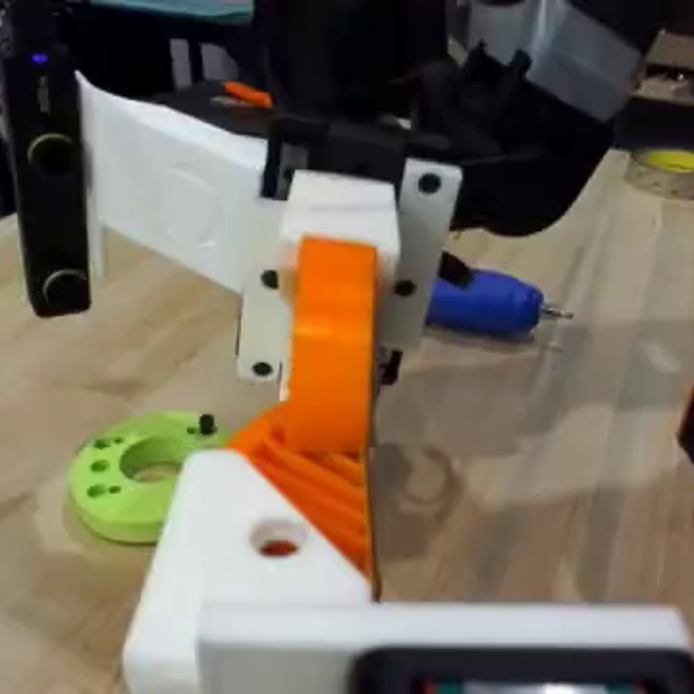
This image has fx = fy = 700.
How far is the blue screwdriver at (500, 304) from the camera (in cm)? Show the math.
True size ≈ 4.5 cm
Opposite edges: (495, 335), (506, 274)
Size in the image = √((506 - 495)² + (335 - 274)²) = 62 px
Depth = focal length · true size / size in the image = 700 · 4.5 / 62 = 50.8 cm
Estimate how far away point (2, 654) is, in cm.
30.7
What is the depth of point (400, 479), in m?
0.402
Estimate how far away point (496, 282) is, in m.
0.510
